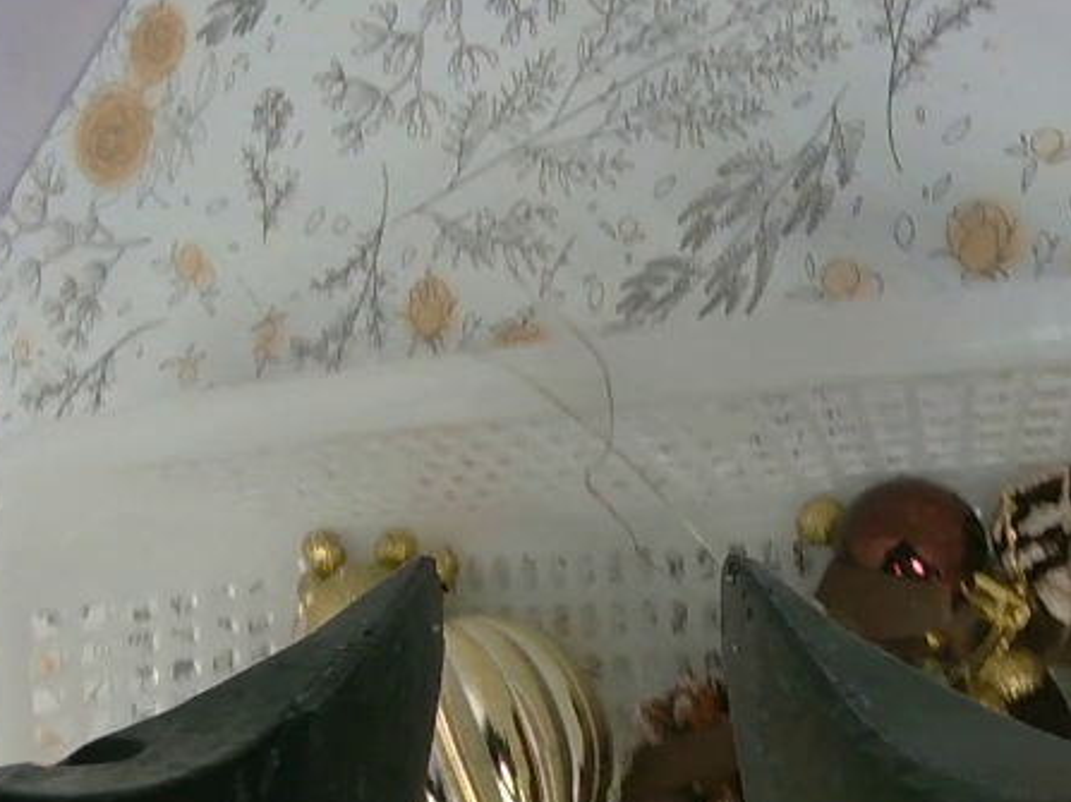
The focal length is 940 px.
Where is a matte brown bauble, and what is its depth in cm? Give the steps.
Location: (909, 527)
Opposite edges: (846, 513), (986, 545)
Size in the image = sqrt((986 - 846)^2 + (545 - 513)^2) = 144 px
Actual size: about 3.4 cm
Distance from the camera = focal length * actual size / size in the image = 940 * 3.4 / 144 = 22.2 cm
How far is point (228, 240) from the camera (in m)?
0.348
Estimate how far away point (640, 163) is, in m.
0.292
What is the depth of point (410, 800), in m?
0.125
